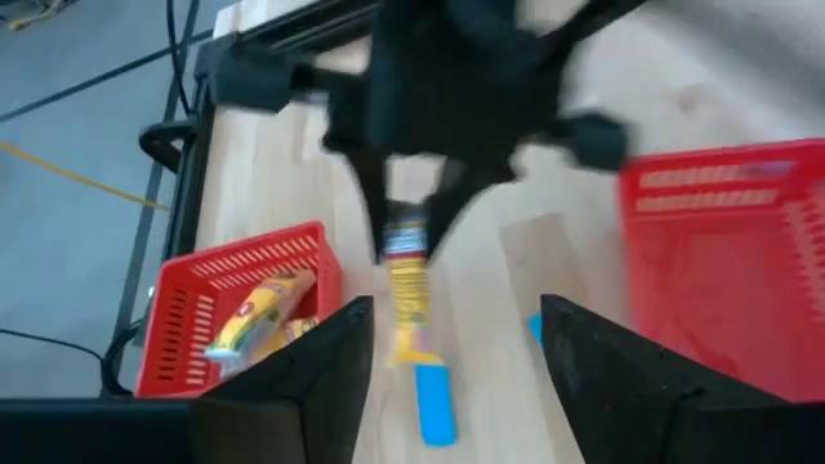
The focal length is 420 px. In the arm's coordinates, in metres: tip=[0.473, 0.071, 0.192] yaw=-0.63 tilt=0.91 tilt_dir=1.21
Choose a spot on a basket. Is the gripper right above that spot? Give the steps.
Basket: pixel (208, 281)
Where the gripper would land: (528, 407)
Offset right in the image ≈ -0.258 m
Offset up in the image ≈ 0.109 m
Image right, in the arm's axes = (cos(yaw), sin(yaw)) = (cos(-0.63), sin(-0.63)) = (0.808, -0.589)
Image up, in the arm's axes = (-sin(yaw), cos(yaw)) = (0.589, 0.808)
Move = offset right × image right + offset up × image up = -0.258 × (0.808, -0.589) + 0.109 × (0.589, 0.808) = (-0.144, 0.240) m
Target = tip + move = (0.473, 0.071) + (-0.144, 0.240) = (0.329, 0.311) m
Length of the move = √((-0.144)² + 0.240²) = 0.280 m
Lined up (within 0.02 m)? 0.280 ≥ 0.02, so no
